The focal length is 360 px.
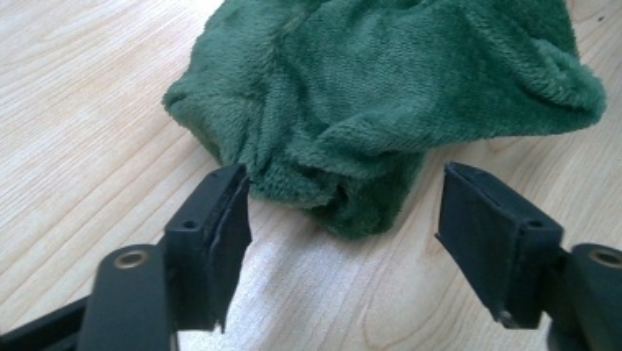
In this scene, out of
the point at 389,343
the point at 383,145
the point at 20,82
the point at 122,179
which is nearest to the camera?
the point at 383,145

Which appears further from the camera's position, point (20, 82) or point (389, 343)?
point (20, 82)

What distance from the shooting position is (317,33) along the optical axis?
0.401 ft

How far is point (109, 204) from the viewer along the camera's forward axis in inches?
6.10

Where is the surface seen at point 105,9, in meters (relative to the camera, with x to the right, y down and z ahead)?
(-0.122, -0.099, 0.206)

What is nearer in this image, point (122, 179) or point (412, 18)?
point (412, 18)

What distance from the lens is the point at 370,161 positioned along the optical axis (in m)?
0.113

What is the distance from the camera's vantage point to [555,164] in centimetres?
15.4

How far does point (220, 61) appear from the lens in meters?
0.123

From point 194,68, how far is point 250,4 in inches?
1.27

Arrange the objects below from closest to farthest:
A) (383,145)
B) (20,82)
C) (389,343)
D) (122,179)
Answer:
(383,145) → (389,343) → (122,179) → (20,82)

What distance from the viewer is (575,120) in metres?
0.101

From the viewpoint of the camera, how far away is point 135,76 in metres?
0.184

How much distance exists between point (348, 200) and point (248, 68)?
0.191 ft

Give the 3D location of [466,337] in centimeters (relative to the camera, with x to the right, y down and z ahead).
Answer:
(5.6, 5.8, 12.8)

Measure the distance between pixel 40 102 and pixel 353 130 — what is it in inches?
6.71

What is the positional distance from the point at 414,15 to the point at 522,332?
11.7 cm

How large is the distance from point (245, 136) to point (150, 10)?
0.138m

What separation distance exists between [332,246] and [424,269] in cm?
3.6

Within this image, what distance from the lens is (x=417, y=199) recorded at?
5.91 inches

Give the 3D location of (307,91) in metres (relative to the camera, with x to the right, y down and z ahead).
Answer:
(-0.001, -0.029, 0.121)

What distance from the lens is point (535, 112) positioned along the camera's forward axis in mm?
108

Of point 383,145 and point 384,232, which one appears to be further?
point 384,232
